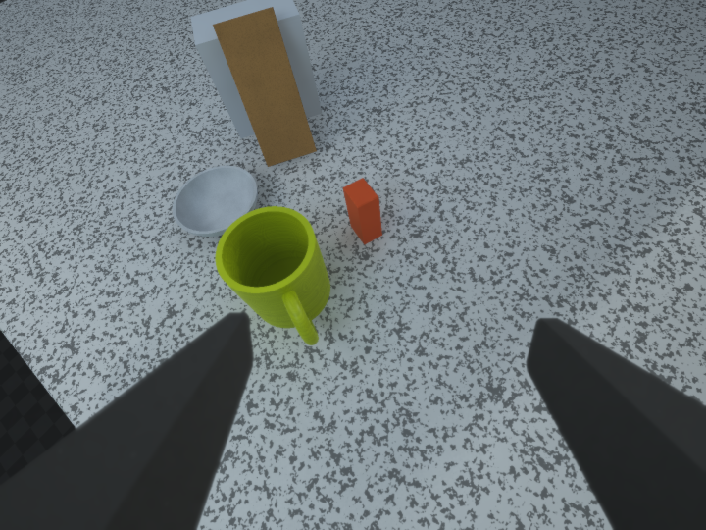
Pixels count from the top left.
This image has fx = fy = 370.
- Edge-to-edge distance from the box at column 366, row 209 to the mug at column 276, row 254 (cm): 4
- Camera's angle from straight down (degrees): 30
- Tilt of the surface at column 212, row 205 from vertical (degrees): 90
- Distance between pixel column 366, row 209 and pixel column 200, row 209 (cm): 18
